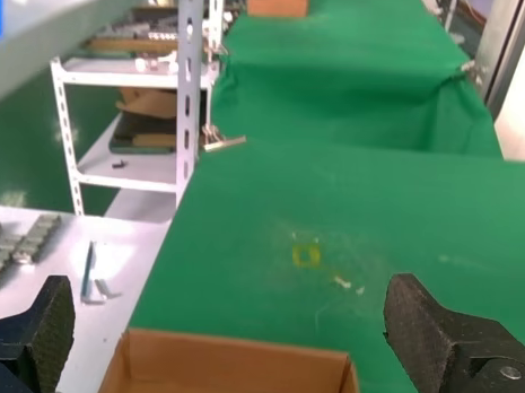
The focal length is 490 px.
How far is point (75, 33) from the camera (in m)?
0.290
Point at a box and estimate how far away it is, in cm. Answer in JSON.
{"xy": [287, 6], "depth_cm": 153.0}
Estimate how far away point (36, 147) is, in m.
2.487
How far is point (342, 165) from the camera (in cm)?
72.1
